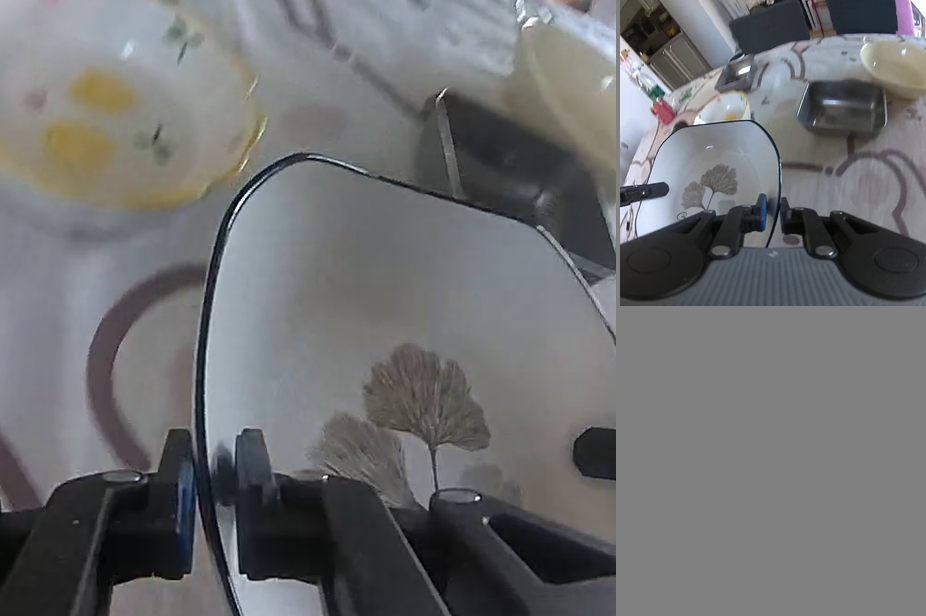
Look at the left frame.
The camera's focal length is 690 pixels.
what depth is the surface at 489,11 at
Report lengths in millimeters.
614 mm

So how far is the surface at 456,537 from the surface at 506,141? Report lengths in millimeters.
392 mm

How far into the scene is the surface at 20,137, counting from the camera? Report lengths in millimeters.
291 mm

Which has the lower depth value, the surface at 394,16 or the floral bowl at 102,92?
the floral bowl at 102,92

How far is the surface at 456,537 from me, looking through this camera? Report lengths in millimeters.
84 mm

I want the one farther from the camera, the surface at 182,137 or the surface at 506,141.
the surface at 506,141

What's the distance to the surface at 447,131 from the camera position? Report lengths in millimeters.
382 mm

